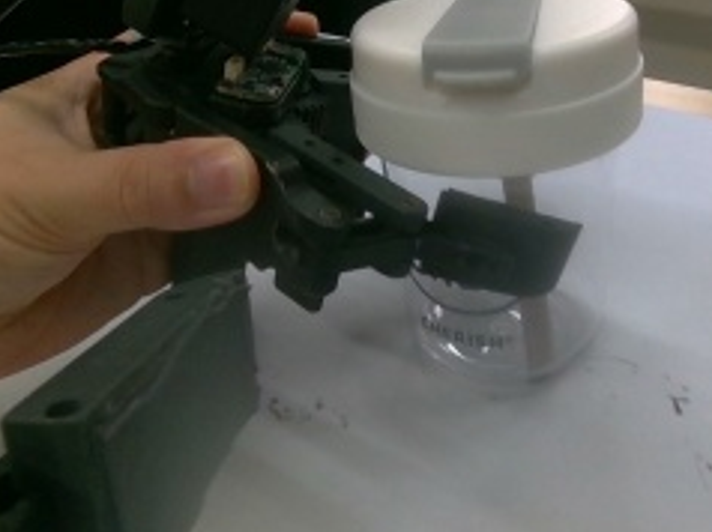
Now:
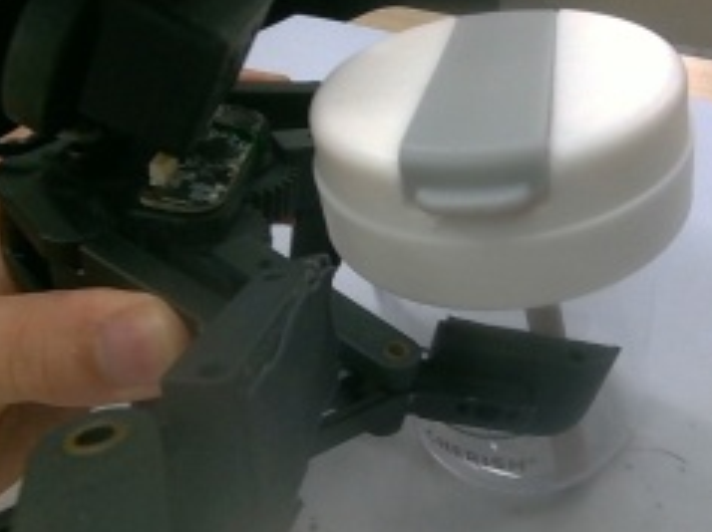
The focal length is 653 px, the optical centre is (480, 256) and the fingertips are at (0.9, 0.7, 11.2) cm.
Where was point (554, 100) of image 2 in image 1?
[539, 19]
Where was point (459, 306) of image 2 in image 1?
[458, 173]
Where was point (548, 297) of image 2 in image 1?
[525, 166]
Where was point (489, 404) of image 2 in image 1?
[477, 253]
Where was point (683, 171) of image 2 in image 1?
[634, 84]
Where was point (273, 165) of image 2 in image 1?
[310, 92]
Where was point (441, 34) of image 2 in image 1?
out of view
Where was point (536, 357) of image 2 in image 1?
[514, 220]
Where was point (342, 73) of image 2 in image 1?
[375, 9]
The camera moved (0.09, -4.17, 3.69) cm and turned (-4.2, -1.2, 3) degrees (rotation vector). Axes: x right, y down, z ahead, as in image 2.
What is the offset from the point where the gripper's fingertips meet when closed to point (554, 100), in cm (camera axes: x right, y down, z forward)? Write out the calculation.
Same point in image 1: (539, 19)
Lens distortion: small
Corrected for the turn = (539, 19) rotated by (4.2, 1.2, -3) degrees = (541, -41)
Disparity in y = -41 - 100 = -141 px
Pixels from centre = -41 - 256 = -297 px
Depth = (focal length · move down - pixels from centre · move ahead) / disparity = (653 · (-4.17) - (-297) · 3.69) / (-141) = (-2723.01 - (-1095.93)) / (-141) = -1627.08 / (-141) = 11.5 cm
Right of the camera = (x - centre x) · depth / focal length = (554 - 480) · 11.5 / 653 = 1.3 cm
Down from the camera = (y - centre y) · depth / focal length = (100 - 256) · 11.5 / 653 = -2.7 cm
Offset = (right, down, depth) - fingertips = (1.3, -2.7, 11.5) - (0.9, 0.7, 11.2) = (0.4, -3.4, 0.3) cm
Between the fingers? no
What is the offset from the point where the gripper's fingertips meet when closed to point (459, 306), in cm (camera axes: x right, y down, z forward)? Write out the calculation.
Same point in image 1: (458, 173)
Lens distortion: small
Corrected for the turn = (458, 173) rotated by (4.2, 1.2, -3) degrees = (466, 125)
Disparity in y = 125 - 306 = -181 px
Pixels from centre = 125 - 256 = -131 px
Depth = (focal length · move down - pixels from centre · move ahead) / disparity = (653 · (-4.17) - (-131) · 3.69) / (-181) = (-2723.01 - (-483.39)) / (-181) = -2239.62 / (-181) = 12.4 cm
Right of the camera = (x - centre x) · depth / focal length = (459 - 480) · 12.4 / 653 = -0.4 cm
Down from the camera = (y - centre y) · depth / focal length = (306 - 256) · 12.4 / 653 = 0.9 cm
Offset = (right, down, depth) - fingertips = (-0.4, 0.9, 12.4) - (0.9, 0.7, 11.2) = (-1.3, 0.2, 1.2) cm
Between the fingers? maybe
